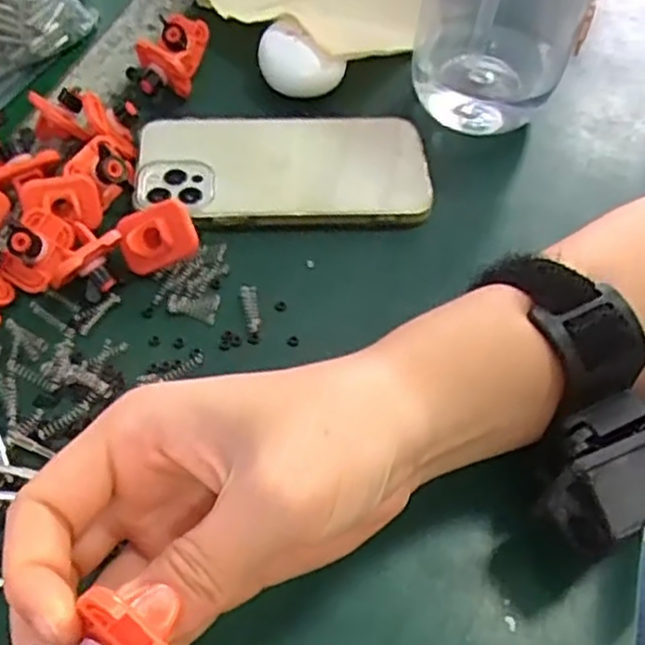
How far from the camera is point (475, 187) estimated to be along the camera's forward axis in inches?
15.53

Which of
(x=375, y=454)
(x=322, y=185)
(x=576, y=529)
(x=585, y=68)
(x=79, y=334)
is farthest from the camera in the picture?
(x=585, y=68)

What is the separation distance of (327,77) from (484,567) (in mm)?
263

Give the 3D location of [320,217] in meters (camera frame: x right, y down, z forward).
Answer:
(-0.001, -0.050, 0.361)

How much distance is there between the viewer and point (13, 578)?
0.166 meters

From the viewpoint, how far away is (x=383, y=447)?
194mm

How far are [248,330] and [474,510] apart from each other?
0.119 meters

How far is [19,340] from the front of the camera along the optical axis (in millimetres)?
305

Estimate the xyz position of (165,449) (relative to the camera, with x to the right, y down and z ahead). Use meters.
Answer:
(-0.041, 0.033, 0.190)

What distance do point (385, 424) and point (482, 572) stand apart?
104 mm

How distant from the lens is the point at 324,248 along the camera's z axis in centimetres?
35.4

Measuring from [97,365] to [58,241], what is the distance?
63 mm

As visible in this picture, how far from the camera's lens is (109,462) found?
0.186 metres

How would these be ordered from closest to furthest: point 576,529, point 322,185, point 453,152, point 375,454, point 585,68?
1. point 375,454
2. point 576,529
3. point 322,185
4. point 453,152
5. point 585,68

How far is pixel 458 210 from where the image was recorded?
38.5 centimetres

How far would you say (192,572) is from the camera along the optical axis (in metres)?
0.173

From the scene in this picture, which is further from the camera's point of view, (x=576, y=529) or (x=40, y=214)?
(x=40, y=214)

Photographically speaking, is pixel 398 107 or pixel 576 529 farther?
pixel 398 107

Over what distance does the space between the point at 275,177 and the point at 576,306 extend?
17.5 centimetres

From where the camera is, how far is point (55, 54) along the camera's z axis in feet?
1.470

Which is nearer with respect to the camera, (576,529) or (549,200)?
(576,529)

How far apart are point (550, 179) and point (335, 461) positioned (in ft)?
0.896

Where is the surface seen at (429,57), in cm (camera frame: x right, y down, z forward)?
(5.6, -14.0, 40.6)
